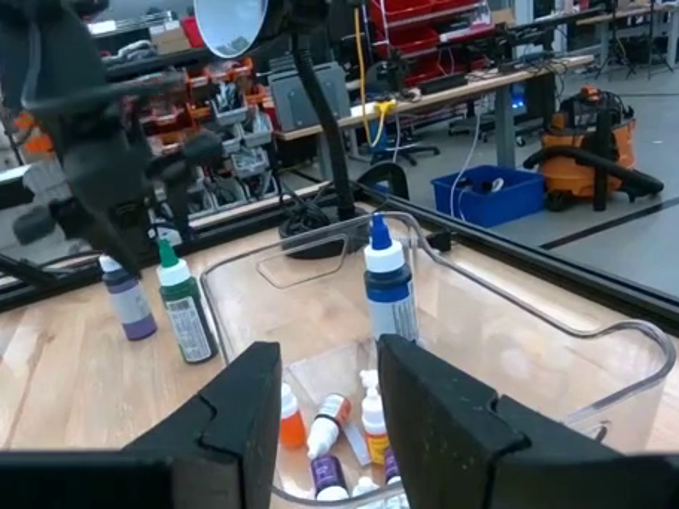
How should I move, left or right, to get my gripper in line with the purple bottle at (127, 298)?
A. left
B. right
A. left
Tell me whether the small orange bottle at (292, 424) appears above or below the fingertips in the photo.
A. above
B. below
B. below
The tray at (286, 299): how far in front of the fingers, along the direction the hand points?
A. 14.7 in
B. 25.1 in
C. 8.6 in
A. 14.7 in
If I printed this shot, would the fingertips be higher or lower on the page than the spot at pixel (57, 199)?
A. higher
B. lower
B. lower
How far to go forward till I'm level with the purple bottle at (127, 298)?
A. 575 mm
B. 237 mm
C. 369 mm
C. 369 mm
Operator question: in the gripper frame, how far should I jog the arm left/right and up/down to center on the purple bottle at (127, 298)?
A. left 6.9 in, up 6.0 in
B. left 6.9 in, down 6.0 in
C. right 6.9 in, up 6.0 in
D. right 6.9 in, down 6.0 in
B. left 6.9 in, down 6.0 in
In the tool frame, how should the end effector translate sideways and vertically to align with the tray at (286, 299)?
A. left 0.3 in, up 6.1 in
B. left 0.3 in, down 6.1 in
B. left 0.3 in, down 6.1 in
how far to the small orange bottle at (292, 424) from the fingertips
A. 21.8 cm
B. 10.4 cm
A. 21.8 cm
